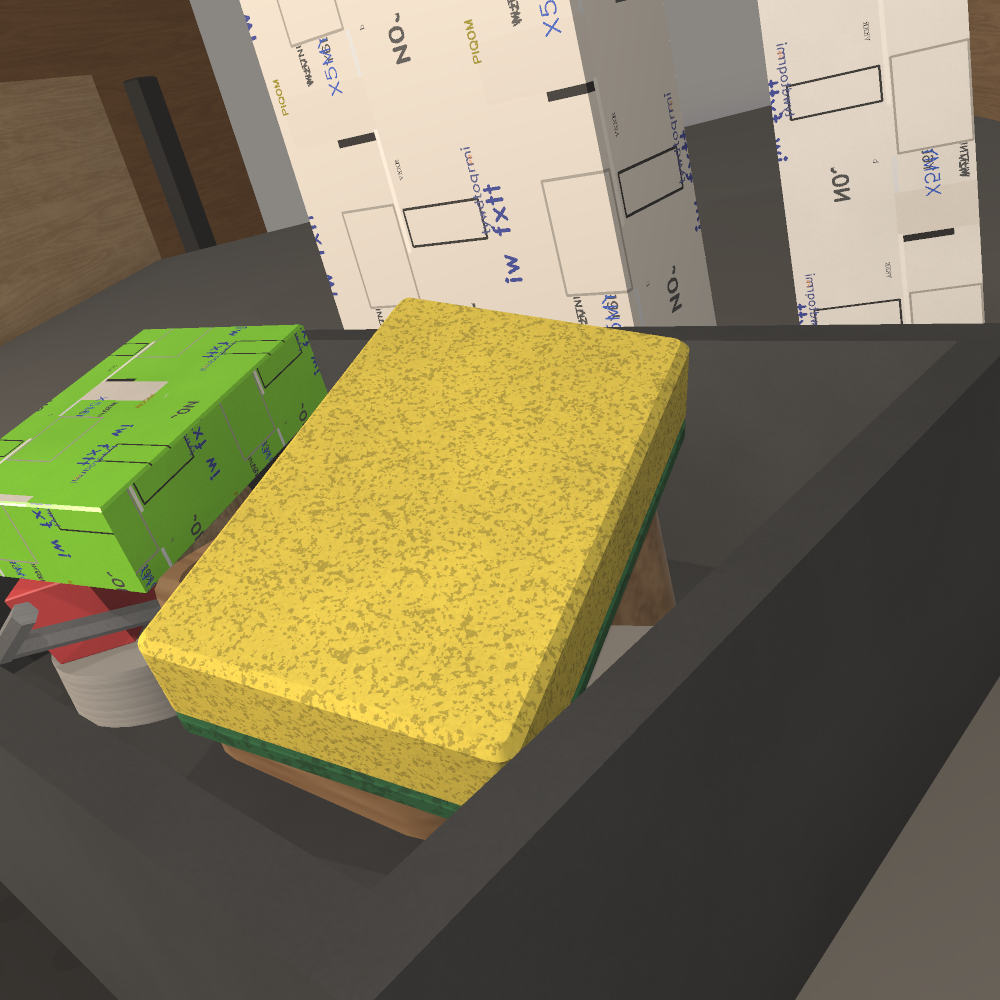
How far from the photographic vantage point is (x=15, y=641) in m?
0.260

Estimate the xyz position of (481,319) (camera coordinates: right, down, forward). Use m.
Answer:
(-0.004, -0.042, 0.233)

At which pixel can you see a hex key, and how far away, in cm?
(66, 631), 27.9 cm

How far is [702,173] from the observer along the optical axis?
101.2 centimetres

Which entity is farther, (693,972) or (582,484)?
(582,484)

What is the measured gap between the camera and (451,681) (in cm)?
16.2

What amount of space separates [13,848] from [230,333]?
0.174 metres

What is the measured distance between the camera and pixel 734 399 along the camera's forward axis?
269 millimetres

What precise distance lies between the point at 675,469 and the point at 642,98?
154 millimetres

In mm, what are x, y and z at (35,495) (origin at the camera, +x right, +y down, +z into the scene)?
(-123, -1, 265)

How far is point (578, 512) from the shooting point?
187mm

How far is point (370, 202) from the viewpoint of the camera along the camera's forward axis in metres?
0.428

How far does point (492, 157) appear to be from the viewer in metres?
0.377

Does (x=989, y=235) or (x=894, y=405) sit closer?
(x=894, y=405)

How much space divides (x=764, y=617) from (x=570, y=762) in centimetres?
4.1

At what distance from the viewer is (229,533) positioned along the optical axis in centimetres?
19.1

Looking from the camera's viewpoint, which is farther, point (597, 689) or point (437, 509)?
point (437, 509)

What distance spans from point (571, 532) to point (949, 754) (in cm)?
10.0
